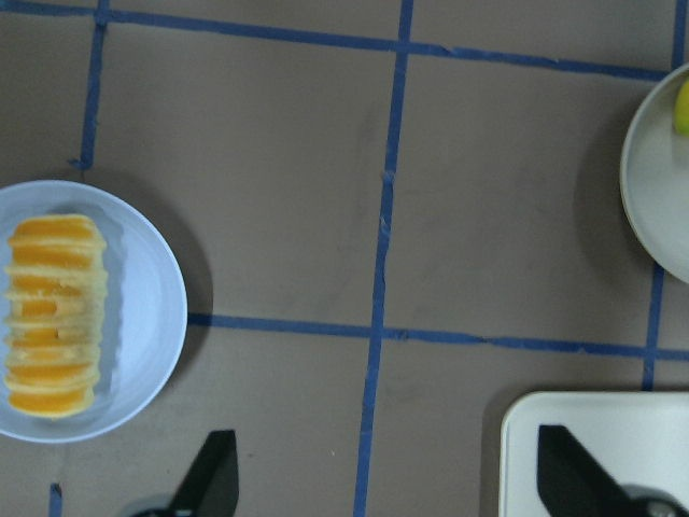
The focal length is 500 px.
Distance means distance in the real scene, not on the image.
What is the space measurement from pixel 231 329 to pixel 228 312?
13 millimetres

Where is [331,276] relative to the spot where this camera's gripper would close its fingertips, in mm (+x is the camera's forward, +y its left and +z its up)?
(249, 25, 43)

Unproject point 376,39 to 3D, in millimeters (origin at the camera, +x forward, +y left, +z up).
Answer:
(408, -24, 179)

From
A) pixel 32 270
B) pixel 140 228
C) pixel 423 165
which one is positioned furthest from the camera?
pixel 423 165

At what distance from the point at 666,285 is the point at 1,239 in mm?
545

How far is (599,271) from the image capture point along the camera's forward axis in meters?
0.422

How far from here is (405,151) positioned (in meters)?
0.411

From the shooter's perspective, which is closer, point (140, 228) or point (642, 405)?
point (140, 228)

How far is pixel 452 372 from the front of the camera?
0.416m

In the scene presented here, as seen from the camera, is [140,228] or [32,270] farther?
[140,228]

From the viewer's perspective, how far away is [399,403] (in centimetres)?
41.4

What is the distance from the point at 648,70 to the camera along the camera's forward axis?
0.421 metres

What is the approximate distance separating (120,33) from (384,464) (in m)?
0.409

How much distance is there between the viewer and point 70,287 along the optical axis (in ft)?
1.176

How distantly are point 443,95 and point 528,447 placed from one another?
301 millimetres

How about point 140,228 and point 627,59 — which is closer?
point 140,228

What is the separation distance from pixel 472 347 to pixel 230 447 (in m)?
0.311

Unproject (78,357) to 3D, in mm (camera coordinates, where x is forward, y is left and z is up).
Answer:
(363, 195, -71)

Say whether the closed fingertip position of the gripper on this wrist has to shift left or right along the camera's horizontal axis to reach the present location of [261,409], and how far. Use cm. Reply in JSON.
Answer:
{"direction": "left", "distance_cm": 8.2}

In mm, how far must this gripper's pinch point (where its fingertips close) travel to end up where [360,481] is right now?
283

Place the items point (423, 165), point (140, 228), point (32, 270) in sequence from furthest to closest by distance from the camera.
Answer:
point (423, 165)
point (140, 228)
point (32, 270)

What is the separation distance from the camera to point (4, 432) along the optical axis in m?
0.372

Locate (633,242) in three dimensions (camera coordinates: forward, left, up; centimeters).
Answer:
(42.3, -24.3, 1.3)

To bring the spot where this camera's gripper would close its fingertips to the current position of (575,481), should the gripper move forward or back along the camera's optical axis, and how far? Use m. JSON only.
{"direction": "back", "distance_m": 0.039}

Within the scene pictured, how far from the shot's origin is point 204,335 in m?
0.405

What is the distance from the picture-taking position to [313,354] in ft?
1.343

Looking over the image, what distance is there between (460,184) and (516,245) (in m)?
0.069
